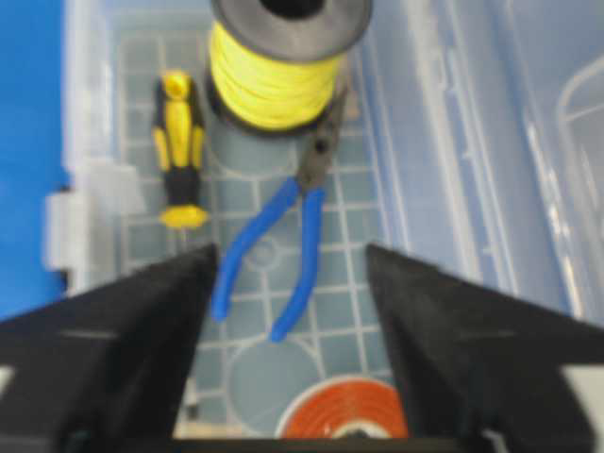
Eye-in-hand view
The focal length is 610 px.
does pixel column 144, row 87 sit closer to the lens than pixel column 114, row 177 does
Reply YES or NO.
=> NO
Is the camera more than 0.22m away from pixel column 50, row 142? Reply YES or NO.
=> YES
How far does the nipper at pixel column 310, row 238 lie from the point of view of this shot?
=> 0.341m
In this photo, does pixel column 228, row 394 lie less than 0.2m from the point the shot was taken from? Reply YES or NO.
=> NO
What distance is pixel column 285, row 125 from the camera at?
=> 0.348m
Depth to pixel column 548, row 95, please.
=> 0.348m
